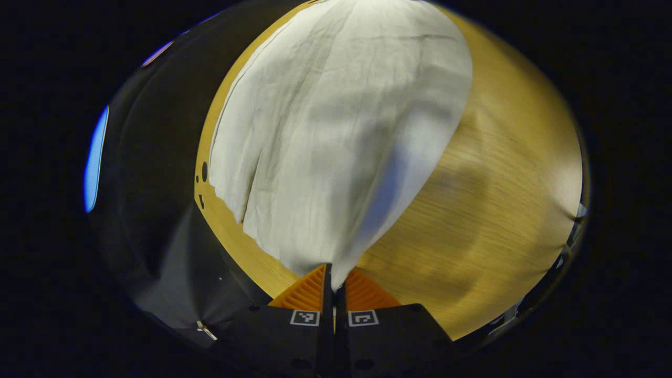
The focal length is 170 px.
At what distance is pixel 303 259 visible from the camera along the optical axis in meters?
0.149

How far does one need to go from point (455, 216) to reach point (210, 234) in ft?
2.125

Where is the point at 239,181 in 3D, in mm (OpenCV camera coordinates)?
(-132, -17, 203)

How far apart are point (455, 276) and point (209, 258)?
645 millimetres

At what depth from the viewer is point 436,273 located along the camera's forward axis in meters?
0.091

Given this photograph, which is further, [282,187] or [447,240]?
[282,187]

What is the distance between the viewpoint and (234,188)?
0.216 meters

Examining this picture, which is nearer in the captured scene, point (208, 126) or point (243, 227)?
point (243, 227)

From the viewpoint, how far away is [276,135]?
0.519 feet

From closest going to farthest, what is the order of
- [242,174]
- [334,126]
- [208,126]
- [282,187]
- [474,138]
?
[474,138]
[334,126]
[282,187]
[242,174]
[208,126]

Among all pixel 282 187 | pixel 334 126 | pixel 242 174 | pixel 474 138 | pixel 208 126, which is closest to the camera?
pixel 474 138

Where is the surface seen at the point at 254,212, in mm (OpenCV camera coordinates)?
(-103, 29, 194)

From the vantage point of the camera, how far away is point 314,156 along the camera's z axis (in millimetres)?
130

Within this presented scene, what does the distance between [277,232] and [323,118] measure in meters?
0.134

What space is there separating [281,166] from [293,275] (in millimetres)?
142

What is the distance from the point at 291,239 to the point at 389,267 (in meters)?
0.097

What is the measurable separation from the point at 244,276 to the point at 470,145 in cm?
69.3

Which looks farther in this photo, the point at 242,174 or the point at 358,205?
the point at 242,174

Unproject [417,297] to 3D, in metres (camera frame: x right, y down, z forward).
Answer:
(0.064, 0.094, 0.097)

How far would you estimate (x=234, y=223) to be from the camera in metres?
0.244

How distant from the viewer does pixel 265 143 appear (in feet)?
0.546

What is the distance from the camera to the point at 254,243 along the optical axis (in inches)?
8.40

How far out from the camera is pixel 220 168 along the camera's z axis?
0.240 m
